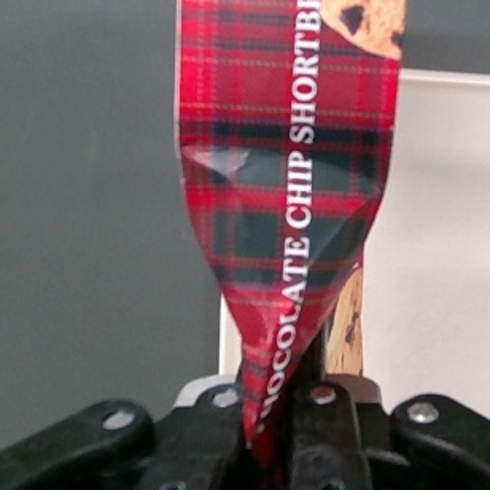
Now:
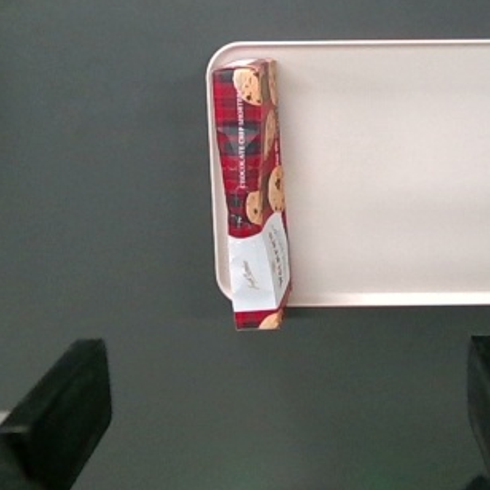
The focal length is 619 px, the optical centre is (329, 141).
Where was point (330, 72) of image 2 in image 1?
[454, 150]
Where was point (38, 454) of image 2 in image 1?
on the gripper
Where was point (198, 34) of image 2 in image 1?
hidden
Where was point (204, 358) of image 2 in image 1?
out of view
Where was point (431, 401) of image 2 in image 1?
out of view
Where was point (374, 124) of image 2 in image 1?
out of view
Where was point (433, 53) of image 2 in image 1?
out of view
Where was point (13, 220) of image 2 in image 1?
out of view
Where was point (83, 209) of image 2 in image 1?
out of view
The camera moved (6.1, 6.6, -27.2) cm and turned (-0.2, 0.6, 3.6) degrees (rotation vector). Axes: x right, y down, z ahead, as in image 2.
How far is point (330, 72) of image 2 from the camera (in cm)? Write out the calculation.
Match in image 1: (454, 150)
Lens distortion: small
Without the rotation = (454, 150) rotated by (0.2, -0.6, -3.6) degrees = (448, 140)
Shift in x = 448 − 330 = 118 px
Pixels from centre = 448 − 329 = 119 px
Depth = (focal length × move right − pixels from centre × move ahead) ÷ shift = (619 × 6.1 − 119 × (-27.2)) ÷ 118 = (3775.9 − (-3236.8)) ÷ 118 = 7012.7 ÷ 118 = 59.4 cm
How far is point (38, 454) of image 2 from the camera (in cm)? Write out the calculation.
Match in image 1: it moves with the camera, so can't triangulate
Depth by eye ≈ 11.4 cm
